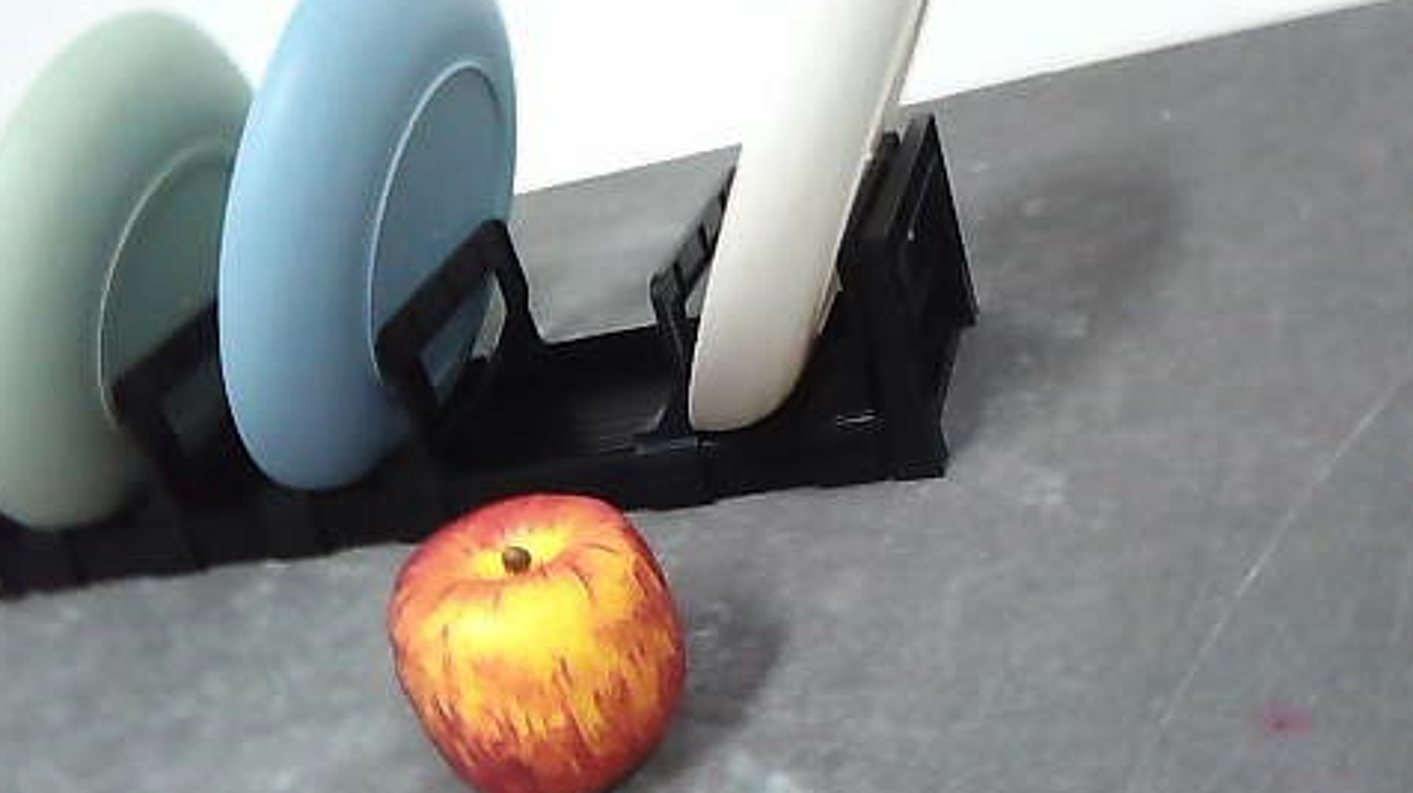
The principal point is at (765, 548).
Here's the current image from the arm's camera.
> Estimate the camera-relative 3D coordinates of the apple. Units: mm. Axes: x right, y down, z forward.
(-53, 23, 305)
